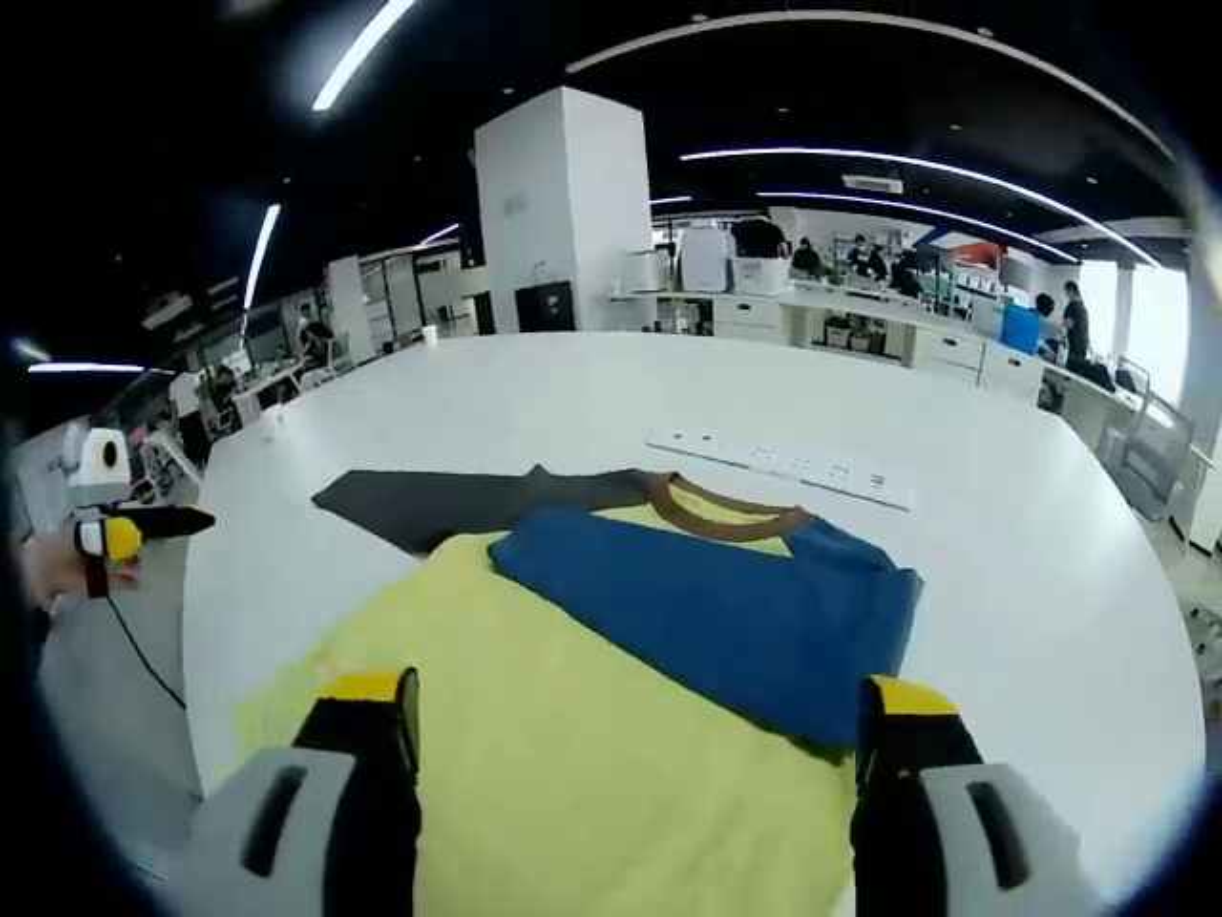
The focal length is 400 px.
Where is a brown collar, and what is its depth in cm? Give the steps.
Position in the image: (669, 507)
Edges: (650, 495), (787, 532)
Span in pixels = √((787 − 650)² + (532 − 495)²) = 142 px
Actual span ≈ 12.4 cm
Distance from the camera = focal length × actual span ÷ span in pixels = 400 × 12.4 ÷ 142 = 34.9 cm
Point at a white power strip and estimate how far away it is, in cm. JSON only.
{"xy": [846, 476], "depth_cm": 37.3}
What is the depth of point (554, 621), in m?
0.25
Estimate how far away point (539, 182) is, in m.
2.14
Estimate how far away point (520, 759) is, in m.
0.17
